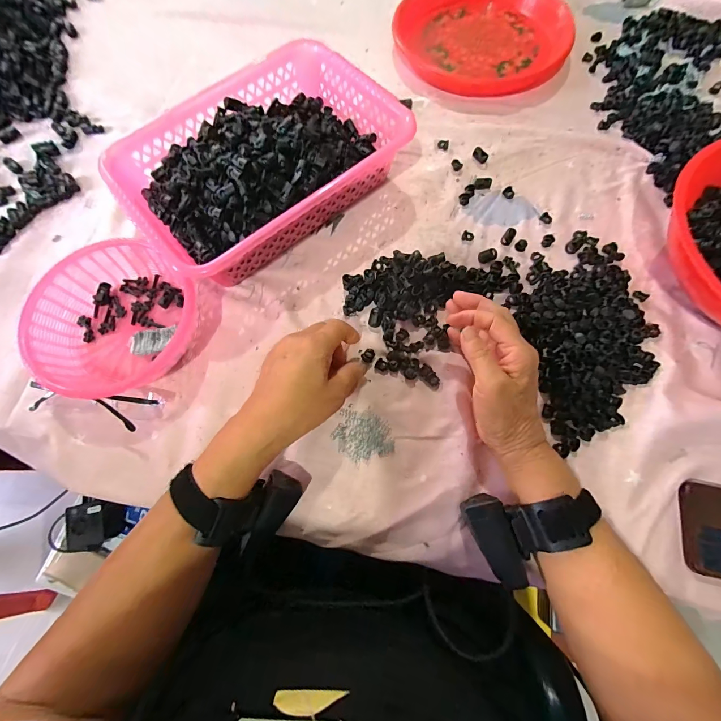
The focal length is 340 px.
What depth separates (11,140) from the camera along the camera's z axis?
48.6cm

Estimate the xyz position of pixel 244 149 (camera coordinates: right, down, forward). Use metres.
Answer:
(-0.122, -0.222, 0.360)

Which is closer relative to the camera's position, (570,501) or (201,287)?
(570,501)

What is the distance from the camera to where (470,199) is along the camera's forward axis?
43.3 centimetres

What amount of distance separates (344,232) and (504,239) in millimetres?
192

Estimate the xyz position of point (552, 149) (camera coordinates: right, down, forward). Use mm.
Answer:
(253, -278, 452)

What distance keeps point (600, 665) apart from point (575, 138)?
0.564 meters

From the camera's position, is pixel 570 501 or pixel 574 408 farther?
pixel 574 408

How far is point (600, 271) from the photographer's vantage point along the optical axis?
1.267ft

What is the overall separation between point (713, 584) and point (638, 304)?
26.8 cm

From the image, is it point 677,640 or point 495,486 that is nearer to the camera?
point 677,640

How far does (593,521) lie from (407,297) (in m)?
0.254

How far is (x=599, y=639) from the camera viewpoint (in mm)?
237

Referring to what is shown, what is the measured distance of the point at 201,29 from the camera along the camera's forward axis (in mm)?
560

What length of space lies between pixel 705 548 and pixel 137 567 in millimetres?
462

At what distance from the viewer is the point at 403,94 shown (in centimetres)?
48.8

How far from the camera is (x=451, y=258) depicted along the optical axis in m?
0.404

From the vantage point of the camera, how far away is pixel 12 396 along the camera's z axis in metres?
0.368

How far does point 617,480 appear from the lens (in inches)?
12.59

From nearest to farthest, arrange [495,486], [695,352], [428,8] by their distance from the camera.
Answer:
[495,486], [695,352], [428,8]

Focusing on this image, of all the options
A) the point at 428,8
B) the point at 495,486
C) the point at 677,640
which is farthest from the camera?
the point at 428,8

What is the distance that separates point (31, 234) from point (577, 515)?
663 millimetres

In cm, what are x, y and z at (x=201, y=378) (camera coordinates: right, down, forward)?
(-17.0, 1.9, 36.6)
